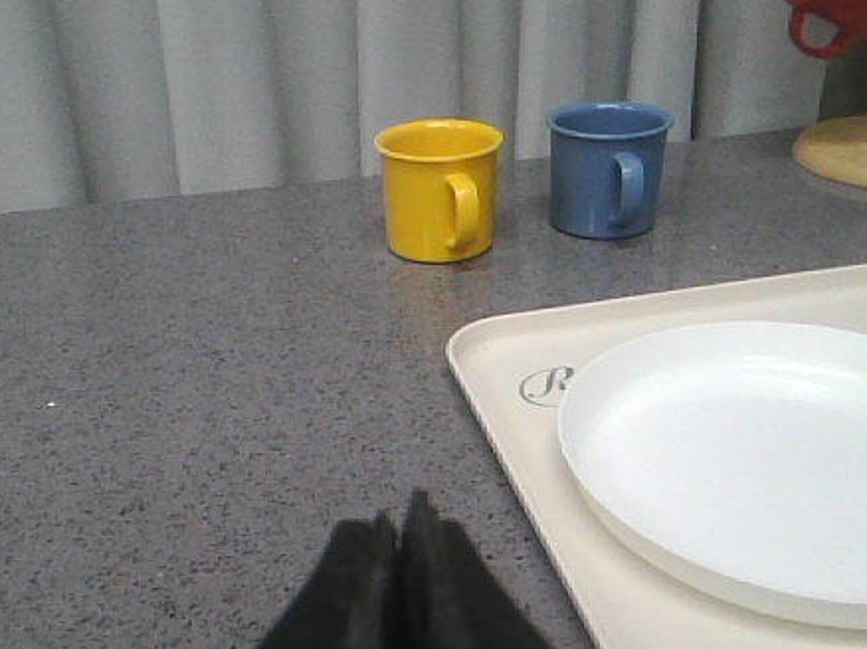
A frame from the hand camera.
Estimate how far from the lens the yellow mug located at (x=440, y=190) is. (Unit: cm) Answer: 56.2 centimeters
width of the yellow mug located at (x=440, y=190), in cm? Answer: 6.9 centimeters
